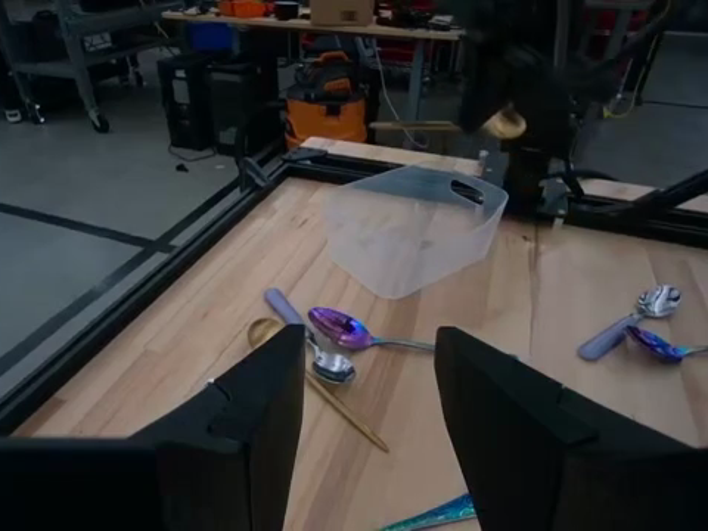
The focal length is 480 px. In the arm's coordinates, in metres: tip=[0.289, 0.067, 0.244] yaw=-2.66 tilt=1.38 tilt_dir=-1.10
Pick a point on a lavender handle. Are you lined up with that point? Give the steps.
Lavender handle: pixel (602, 344)
Going straight down, the gripper lands: below the picture
Gap right in the picture ~ 0.254 m
Gap up in the picture ~ 0.271 m
Picture right, in the arm's axes = (cos(yaw), sin(yaw)) = (cos(-2.66), sin(-2.66)) = (-0.886, -0.463)
Picture up, in the arm's axes = (-sin(yaw), cos(yaw)) = (0.463, -0.886)
Move = gap right * picture right + gap up * picture up = 0.254 * (-0.886, -0.463) + 0.271 * (0.463, -0.886) = (-0.100, -0.358) m
Target = tip + move = (0.289, 0.067) + (-0.100, -0.358) = (0.189, -0.291) m
Length of the move = sqrt((-0.100)**2 + (-0.358)**2) = 0.372 m
Lined up (within 0.02 m)? 0.372 >= 0.02, so no
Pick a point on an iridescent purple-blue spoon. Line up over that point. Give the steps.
Iridescent purple-blue spoon: pixel (334, 323)
Going straight down, the gripper lands: below the picture
Gap right in the picture ~ -0.006 m
Gap up in the picture ~ 0.278 m
Picture right, in the arm's axes = (cos(yaw), sin(yaw)) = (cos(-2.66), sin(-2.66)) = (-0.886, -0.463)
Picture up, in the arm's axes = (-sin(yaw), cos(yaw)) = (0.463, -0.886)
Move = gap right * picture right + gap up * picture up = -0.006 * (-0.886, -0.463) + 0.278 * (0.463, -0.886) = (0.134, -0.244) m
Target = tip + move = (0.289, 0.067) + (0.134, -0.244) = (0.423, -0.177) m
Length of the move = sqrt(0.134**2 + (-0.244)**2) = 0.278 m
Lined up already (within 0.02 m)? 0.278 >= 0.02, so no
